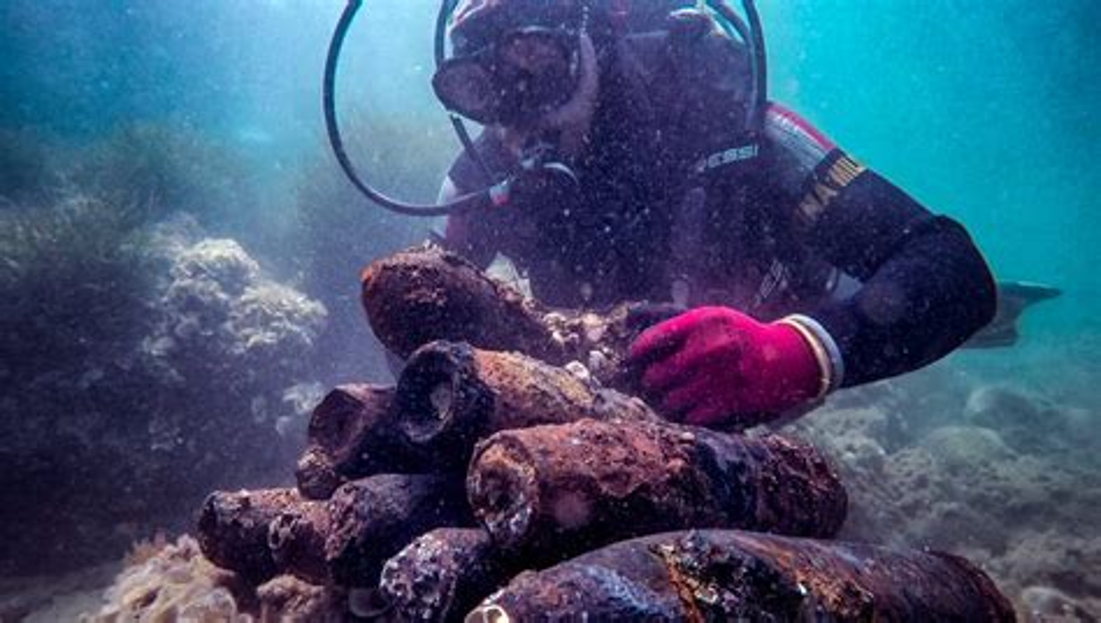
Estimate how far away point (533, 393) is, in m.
0.518
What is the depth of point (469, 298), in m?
0.611
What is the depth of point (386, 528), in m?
0.467
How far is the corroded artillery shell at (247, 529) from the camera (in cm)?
57.5
